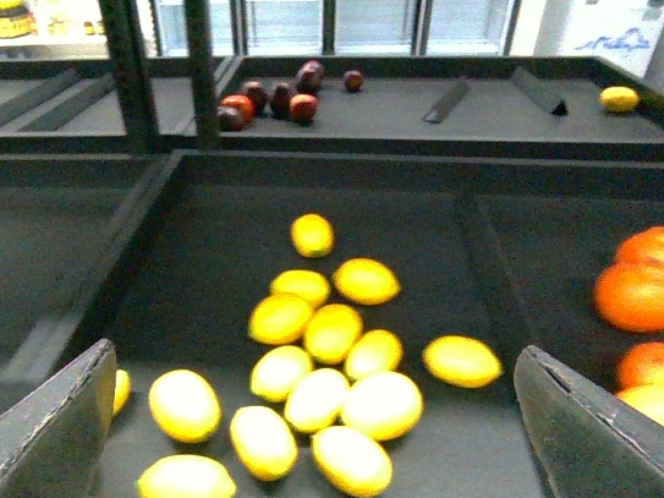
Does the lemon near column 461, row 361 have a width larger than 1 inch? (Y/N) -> Y
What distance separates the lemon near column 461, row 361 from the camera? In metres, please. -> 0.555
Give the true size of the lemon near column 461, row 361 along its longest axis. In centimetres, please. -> 8.5
